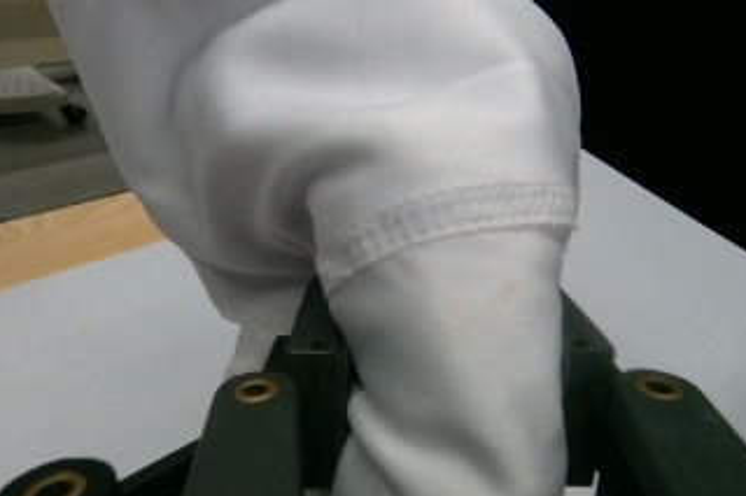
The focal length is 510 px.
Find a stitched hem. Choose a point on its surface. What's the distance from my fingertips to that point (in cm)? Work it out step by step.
Where the fingertips would meet: at (421, 308), depth: about 11.2 cm
Stitched hem: at (514, 203), depth: about 7.0 cm
Ahead = object depth - fingertip depth = 7.0 - 11.2 = -4.2 cm
Right of the fingertips: about 0.9 cm
Down from the fingertips: about -1.7 cm
Straight-line distance = sqrt(ahead^2 + right^2 + down^2) = sqrt((-4.2)^2 + 0.9^2 + (-1.7)^2) = 4.6 cm
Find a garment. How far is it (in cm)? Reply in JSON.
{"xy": [343, 133], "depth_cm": 7.2}
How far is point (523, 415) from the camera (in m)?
0.07
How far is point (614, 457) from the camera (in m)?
0.07
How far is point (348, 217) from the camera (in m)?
0.07
